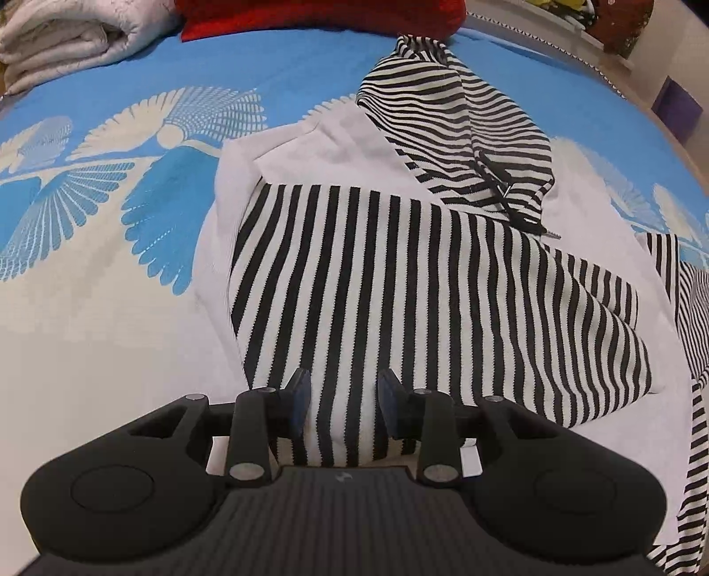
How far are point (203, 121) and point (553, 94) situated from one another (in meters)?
0.681

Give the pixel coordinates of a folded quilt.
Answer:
[66, 40]

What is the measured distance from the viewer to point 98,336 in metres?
0.190

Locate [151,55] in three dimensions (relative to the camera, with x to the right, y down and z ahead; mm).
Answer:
(-386, -475, 421)

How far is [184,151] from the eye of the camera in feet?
0.927

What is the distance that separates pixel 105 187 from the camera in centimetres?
25.4

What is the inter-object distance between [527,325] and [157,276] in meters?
0.287

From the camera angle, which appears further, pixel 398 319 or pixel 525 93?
pixel 525 93

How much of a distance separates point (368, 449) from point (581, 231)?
1.041 feet

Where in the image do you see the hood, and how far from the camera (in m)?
[461,129], 0.327 m

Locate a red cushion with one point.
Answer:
(319,17)

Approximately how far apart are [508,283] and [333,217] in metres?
0.150

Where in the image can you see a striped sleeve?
[691,354]

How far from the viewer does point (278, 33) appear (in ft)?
1.530

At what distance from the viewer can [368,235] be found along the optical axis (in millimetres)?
249

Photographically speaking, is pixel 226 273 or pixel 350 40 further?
pixel 350 40

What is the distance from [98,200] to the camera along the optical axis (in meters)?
0.245

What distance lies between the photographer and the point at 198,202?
25.4 cm

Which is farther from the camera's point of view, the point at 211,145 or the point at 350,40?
the point at 350,40

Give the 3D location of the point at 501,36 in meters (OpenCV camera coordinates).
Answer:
(0.442, -0.752, 0.639)

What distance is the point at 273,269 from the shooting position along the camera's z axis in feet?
0.754
